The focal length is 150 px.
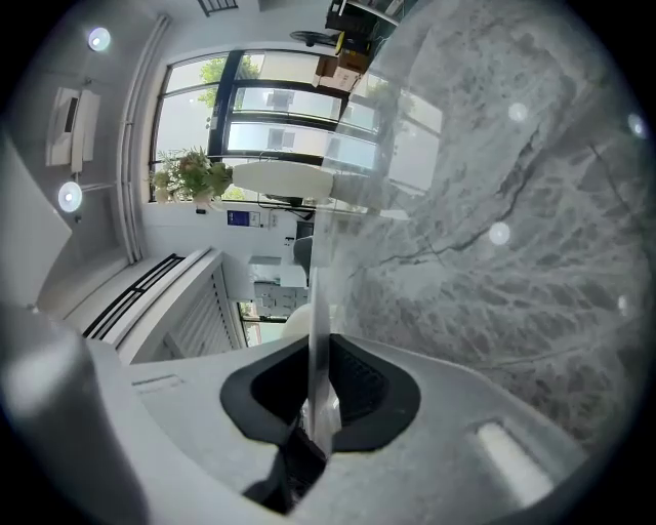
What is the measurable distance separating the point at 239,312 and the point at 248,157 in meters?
3.967

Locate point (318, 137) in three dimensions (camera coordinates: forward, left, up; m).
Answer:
(2.620, 0.133, 2.479)

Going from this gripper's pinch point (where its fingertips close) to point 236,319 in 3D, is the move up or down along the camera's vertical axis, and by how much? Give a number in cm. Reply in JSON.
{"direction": "down", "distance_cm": 163.4}

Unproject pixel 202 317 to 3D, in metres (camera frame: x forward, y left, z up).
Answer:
(2.692, 2.611, -1.193)

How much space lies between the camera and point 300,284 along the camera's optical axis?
313.9 centimetres

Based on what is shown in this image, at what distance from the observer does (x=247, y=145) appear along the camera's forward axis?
2.468m

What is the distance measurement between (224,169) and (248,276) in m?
3.560

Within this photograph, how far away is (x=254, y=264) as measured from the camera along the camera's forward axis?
2954mm

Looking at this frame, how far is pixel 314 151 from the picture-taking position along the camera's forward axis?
8.959 ft

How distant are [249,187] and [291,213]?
2.809 meters

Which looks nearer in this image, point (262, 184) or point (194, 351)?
point (262, 184)

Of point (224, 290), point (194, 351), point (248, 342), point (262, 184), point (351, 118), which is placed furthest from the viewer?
point (248, 342)

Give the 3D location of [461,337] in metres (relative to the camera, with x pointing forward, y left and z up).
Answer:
(0.064, -0.076, -0.043)

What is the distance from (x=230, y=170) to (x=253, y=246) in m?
3.148

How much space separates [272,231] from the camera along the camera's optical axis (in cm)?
303.3

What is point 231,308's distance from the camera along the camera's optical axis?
12.285ft

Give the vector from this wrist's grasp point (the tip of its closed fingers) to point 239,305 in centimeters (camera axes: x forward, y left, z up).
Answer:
(386.6, 241.2, -118.0)

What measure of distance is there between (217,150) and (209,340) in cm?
417.4

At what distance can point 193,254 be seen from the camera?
2500mm

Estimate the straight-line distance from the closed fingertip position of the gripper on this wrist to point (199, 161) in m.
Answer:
0.354

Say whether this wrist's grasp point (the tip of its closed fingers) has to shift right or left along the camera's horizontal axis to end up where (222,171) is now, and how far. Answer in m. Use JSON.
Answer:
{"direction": "left", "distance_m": 0.198}

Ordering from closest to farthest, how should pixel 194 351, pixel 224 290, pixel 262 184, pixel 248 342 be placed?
pixel 262 184, pixel 194 351, pixel 224 290, pixel 248 342

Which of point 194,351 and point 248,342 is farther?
point 248,342

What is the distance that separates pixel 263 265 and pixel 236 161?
2.216 meters

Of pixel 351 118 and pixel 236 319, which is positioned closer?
pixel 351 118

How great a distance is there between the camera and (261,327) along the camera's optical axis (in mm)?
4478

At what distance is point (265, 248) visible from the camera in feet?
10.403
